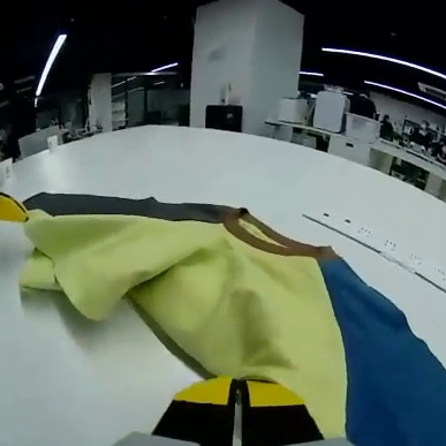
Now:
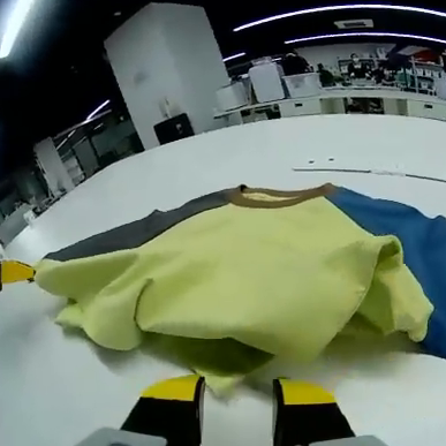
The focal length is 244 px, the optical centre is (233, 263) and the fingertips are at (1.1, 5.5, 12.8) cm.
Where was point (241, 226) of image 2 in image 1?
[220, 252]
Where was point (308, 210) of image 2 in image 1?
[292, 266]
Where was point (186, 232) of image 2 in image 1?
[167, 234]
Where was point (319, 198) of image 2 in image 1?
[310, 259]
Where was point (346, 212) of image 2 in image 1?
[327, 285]
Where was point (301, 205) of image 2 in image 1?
[288, 258]
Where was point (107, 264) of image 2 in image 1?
[86, 236]
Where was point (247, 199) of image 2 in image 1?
[239, 227]
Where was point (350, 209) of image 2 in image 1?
[334, 284]
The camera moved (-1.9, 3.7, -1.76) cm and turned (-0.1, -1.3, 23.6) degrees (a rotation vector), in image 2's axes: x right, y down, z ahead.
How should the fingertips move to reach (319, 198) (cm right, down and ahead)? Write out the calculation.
Same point in image 1: (310, 259)
Lens distortion: too large to triangulate
Depth by eye: about 22.9 cm
Right of the camera: about 8.7 cm
Down from the camera: about -6.5 cm
Offset = (right, down, depth) - fingertips = (8.7, -6.5, 22.9) - (1.1, 5.5, 12.8) = (7.6, -12.0, 10.1) cm
Between the fingers? no
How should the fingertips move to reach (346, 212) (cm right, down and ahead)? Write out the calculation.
Same point in image 1: (327, 285)
Lens distortion: too large to triangulate
Depth by eye: about 21.1 cm
Right of the camera: about 10.7 cm
Down from the camera: about -4.8 cm
Offset = (right, down, depth) - fingertips = (10.7, -4.8, 21.1) - (1.1, 5.5, 12.8) = (9.6, -10.3, 8.3) cm
Between the fingers? no
